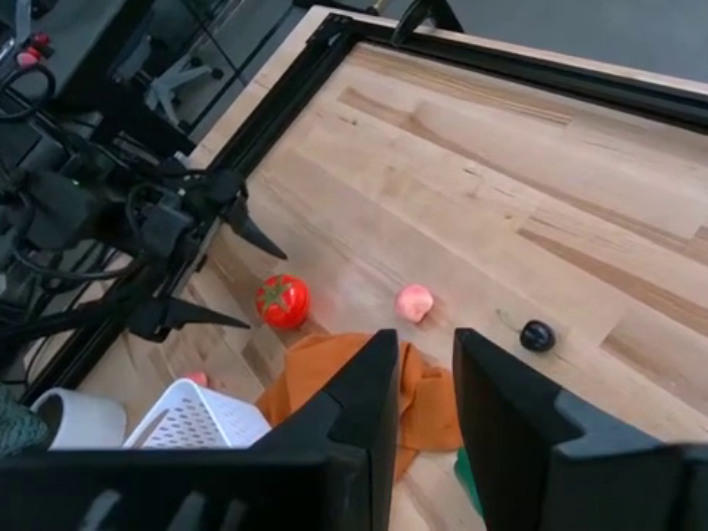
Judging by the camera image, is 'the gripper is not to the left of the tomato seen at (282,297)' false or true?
true
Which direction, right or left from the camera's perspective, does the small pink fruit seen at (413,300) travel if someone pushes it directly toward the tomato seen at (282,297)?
left
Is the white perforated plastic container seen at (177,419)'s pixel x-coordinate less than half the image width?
yes
